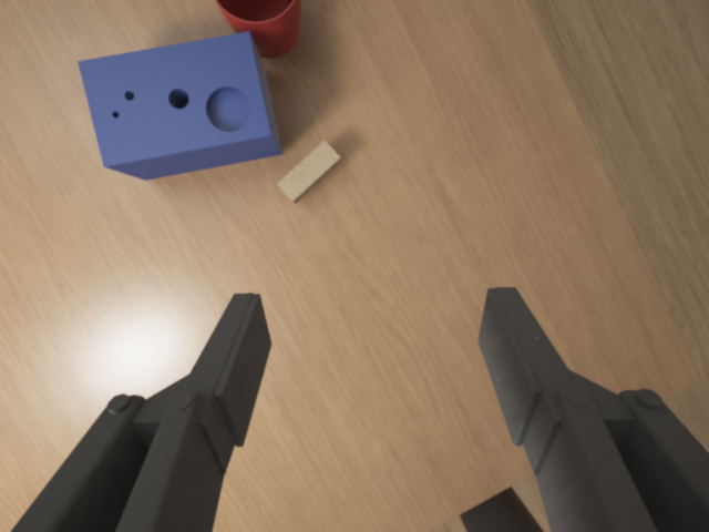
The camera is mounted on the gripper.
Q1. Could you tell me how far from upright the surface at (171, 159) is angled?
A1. 2°.

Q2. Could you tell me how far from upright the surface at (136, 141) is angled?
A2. 90°.

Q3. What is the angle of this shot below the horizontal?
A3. 85°.

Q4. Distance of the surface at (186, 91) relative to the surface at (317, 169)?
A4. 13.0 centimeters.

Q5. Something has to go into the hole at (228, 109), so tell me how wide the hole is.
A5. 3.8 centimeters.

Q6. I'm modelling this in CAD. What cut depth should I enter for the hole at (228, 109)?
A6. 0.9 centimeters.

